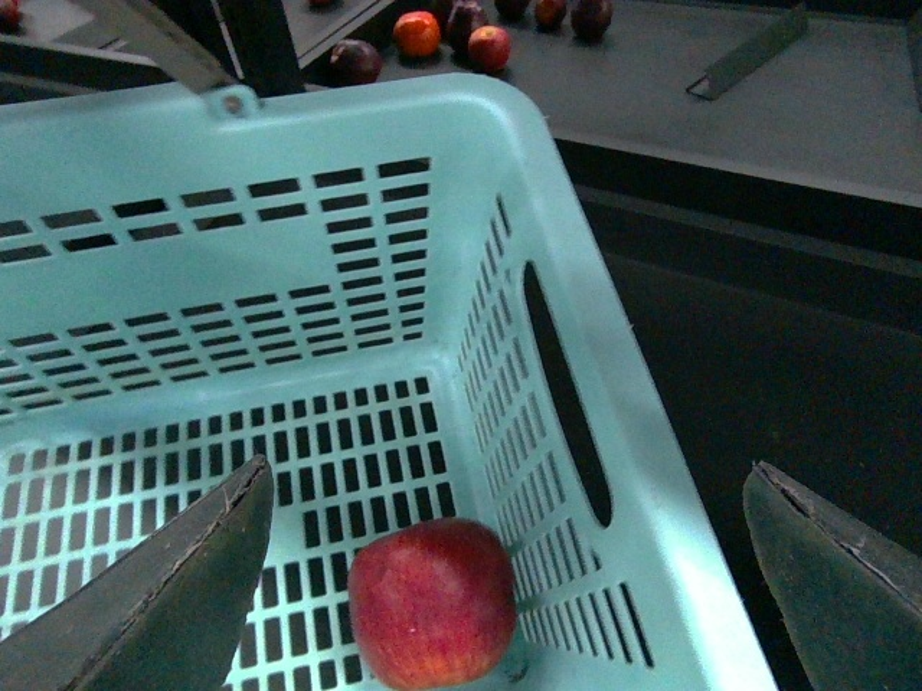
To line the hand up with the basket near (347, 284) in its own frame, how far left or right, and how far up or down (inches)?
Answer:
2.9 in to the left, then 2.3 in down
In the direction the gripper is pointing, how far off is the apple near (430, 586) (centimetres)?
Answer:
~9.5 cm
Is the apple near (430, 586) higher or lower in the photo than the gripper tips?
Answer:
lower
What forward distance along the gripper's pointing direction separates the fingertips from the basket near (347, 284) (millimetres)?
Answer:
~223 mm
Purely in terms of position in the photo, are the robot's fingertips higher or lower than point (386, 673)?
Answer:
higher
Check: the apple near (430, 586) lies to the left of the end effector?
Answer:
yes
